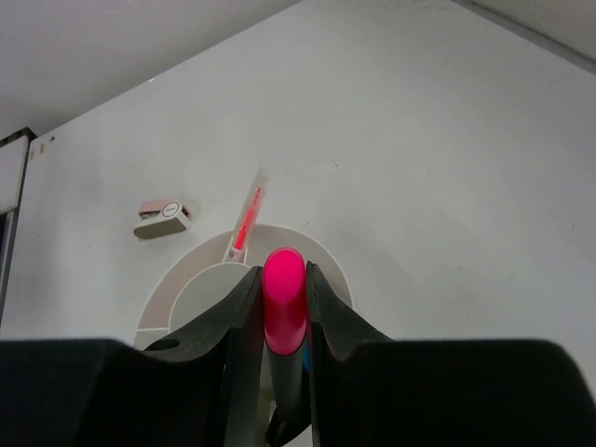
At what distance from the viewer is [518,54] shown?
16.22 inches

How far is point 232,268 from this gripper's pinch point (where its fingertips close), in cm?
7.9

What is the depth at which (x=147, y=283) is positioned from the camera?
385 mm

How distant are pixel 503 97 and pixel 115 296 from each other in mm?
461

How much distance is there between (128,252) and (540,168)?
430 mm

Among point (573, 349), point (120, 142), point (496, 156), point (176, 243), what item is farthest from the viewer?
point (120, 142)

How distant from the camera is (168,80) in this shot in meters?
0.616

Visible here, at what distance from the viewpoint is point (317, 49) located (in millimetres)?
536

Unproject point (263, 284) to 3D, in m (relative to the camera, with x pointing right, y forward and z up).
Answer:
(-0.012, 0.122, -0.019)

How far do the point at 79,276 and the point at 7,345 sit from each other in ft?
1.481

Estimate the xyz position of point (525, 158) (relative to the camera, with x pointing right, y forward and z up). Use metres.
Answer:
(0.208, 0.336, 0.062)

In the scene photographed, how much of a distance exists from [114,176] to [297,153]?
26.9 cm

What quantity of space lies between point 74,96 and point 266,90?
1.246 feet

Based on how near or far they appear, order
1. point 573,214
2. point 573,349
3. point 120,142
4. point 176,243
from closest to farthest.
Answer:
point 573,349 → point 573,214 → point 176,243 → point 120,142

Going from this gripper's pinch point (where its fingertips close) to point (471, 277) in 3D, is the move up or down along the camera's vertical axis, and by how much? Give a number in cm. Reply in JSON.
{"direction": "down", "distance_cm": 2.2}

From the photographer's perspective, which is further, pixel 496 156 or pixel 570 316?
pixel 496 156

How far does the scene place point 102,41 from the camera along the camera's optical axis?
0.604 m

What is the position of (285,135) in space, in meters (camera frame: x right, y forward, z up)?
(-0.018, 0.451, 0.111)

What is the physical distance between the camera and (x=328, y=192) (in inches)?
15.04

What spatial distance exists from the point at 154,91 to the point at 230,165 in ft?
0.885

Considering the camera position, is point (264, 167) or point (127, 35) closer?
point (264, 167)

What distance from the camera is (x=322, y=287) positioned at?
114 millimetres

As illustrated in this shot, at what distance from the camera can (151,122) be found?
1.835 ft

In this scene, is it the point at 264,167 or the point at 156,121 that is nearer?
the point at 264,167

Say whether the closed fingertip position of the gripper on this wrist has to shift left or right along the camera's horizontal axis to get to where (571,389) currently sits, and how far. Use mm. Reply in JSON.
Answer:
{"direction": "right", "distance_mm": 28}

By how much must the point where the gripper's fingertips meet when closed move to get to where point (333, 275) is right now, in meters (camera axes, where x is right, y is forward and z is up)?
(0.026, 0.079, -0.011)

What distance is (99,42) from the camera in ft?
1.981
